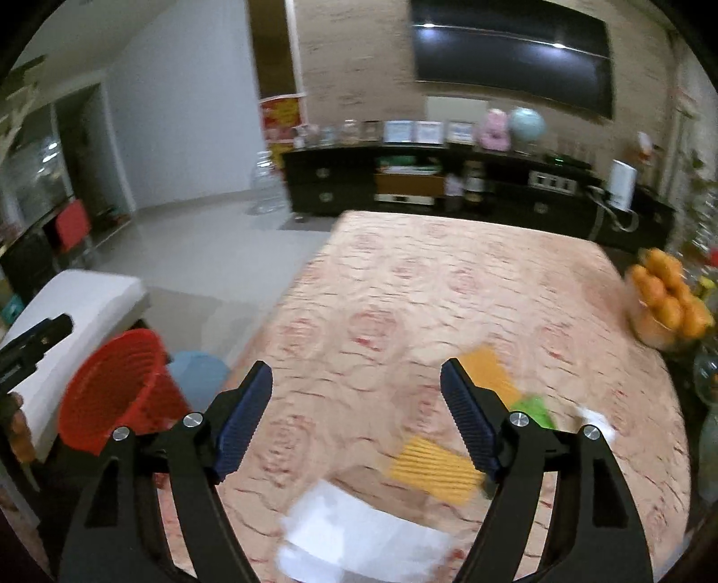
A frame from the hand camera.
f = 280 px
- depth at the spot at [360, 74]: 129.1 cm
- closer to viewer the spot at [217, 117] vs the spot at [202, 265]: the spot at [202, 265]
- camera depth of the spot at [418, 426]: 24.9 cm
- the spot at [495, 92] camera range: 111.8 cm
